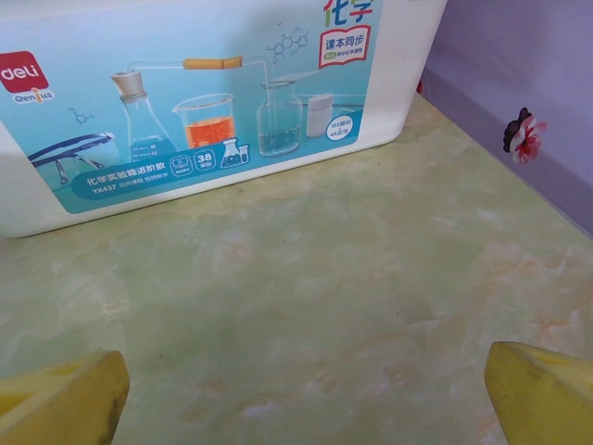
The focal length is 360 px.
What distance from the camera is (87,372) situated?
0.078 meters

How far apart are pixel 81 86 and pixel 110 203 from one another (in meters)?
0.072

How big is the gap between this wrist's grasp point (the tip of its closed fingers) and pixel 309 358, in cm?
7.4

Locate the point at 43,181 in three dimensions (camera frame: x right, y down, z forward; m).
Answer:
(-0.129, -0.021, 0.180)

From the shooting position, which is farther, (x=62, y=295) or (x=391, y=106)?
(x=391, y=106)

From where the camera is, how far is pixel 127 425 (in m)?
0.144

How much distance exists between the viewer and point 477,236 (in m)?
0.211

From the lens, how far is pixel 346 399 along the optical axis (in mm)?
151

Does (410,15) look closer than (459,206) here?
Yes

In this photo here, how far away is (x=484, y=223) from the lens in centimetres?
21.8

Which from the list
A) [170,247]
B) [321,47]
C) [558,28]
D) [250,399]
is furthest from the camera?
[558,28]

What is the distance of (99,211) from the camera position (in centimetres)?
20.8

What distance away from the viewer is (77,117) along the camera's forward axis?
162 mm

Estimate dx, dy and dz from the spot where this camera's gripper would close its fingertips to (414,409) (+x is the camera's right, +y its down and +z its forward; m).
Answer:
(0.046, 0.041, 0.055)

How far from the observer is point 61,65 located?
14.5 centimetres

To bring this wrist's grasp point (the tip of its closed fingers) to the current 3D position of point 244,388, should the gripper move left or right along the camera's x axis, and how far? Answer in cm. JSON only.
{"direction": "left", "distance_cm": 2.5}

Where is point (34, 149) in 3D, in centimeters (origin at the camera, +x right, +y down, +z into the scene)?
(-12.3, -3.4, 16.6)

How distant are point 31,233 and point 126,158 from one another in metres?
0.076

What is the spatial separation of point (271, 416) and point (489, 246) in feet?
0.492

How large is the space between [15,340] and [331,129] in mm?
201

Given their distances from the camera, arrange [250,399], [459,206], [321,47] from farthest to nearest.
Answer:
[459,206] > [321,47] > [250,399]

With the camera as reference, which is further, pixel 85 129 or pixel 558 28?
pixel 558 28

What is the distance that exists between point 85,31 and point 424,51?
0.177 m

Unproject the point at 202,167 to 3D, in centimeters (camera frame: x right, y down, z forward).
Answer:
(-5.7, -3.3, 21.2)

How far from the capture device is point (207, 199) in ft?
0.759

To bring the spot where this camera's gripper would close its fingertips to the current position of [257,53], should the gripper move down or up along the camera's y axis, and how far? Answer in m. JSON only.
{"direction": "up", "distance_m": 0.118}
